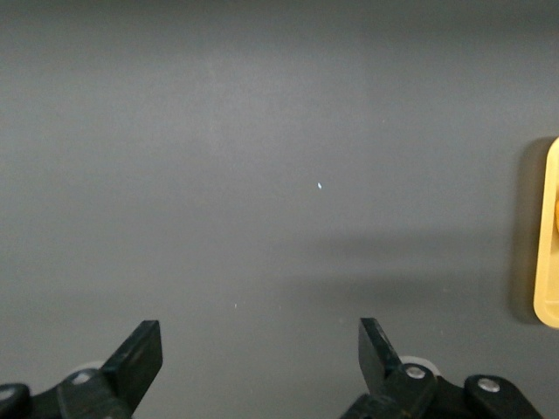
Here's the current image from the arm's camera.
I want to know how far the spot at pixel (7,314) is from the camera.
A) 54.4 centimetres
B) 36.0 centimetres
A
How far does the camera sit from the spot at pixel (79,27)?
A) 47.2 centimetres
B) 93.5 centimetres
A
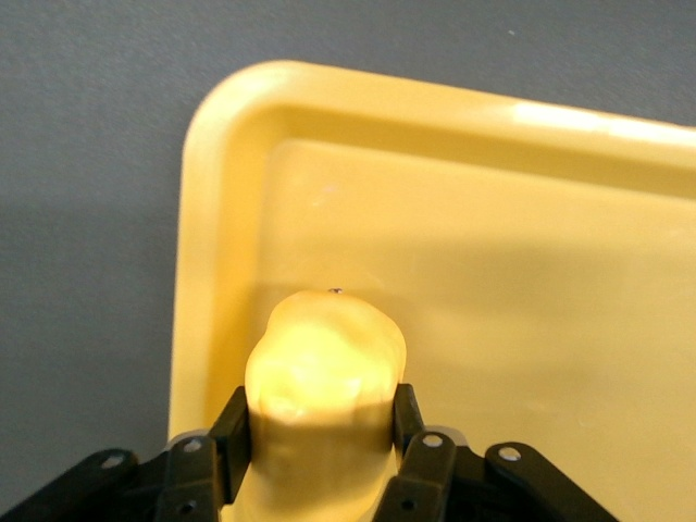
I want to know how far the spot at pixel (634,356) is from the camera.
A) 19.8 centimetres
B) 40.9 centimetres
A
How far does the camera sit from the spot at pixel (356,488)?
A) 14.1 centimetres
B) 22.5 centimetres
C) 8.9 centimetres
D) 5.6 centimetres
A
